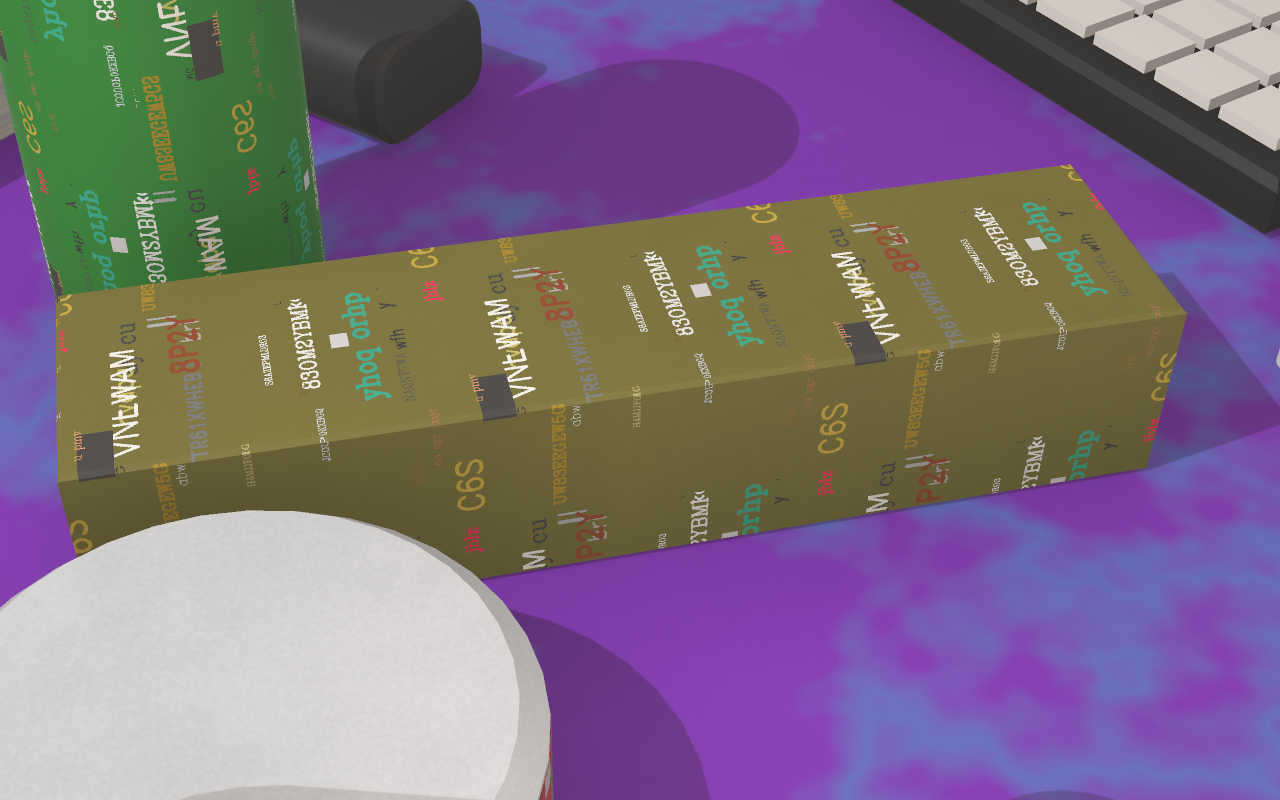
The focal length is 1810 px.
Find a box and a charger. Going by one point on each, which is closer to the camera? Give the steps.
Box: at (631, 375), depth ≈ 28.9 cm
Charger: at (388, 61), depth ≈ 39.0 cm
Depths: 28.9 < 39.0
Closer: box
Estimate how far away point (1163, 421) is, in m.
0.338
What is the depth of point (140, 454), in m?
0.273
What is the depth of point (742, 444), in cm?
29.9
